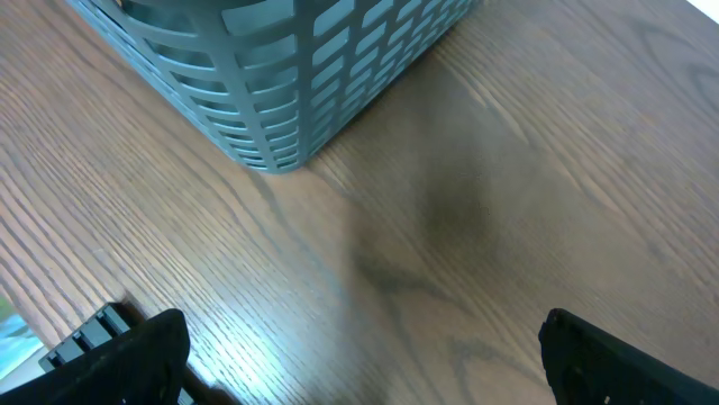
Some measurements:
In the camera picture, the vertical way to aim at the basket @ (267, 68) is up.
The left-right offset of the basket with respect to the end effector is 4.1 centimeters left.
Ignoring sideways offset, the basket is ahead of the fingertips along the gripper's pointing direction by 9.7 centimeters.
